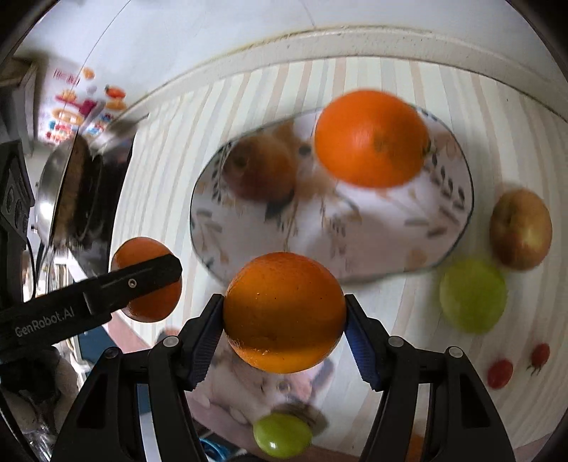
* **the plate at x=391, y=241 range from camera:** 6.4 inches
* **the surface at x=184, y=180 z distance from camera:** 11.3 inches
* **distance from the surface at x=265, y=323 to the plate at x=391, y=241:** 4.9 inches
